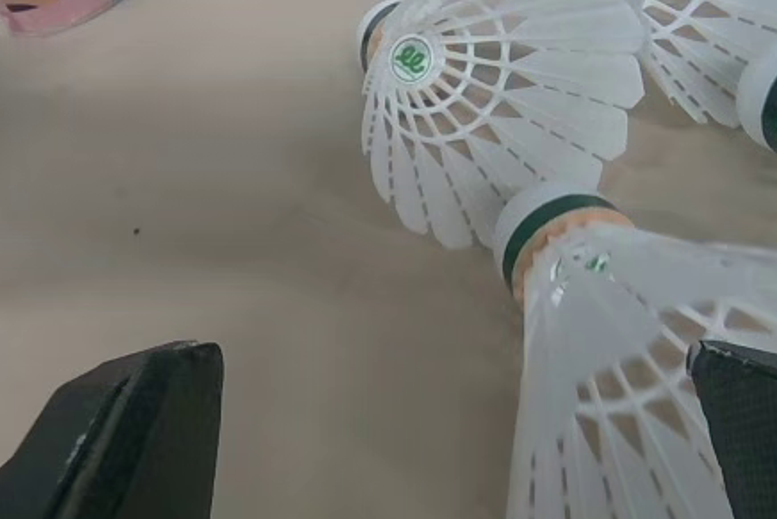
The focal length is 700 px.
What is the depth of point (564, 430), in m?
0.115
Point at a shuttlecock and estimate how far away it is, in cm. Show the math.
Pixel: (505, 77)
Edge pixels: (366, 80), (636, 101)
Size in the image = sqrt((636 - 366)^2 + (101 - 80)^2) = 271 px
True size: about 6.0 cm
Distance = focal length * true size / size in the image = 700 * 6.0 / 271 = 15.5 cm
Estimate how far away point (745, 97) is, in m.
0.150
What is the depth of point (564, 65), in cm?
14.8
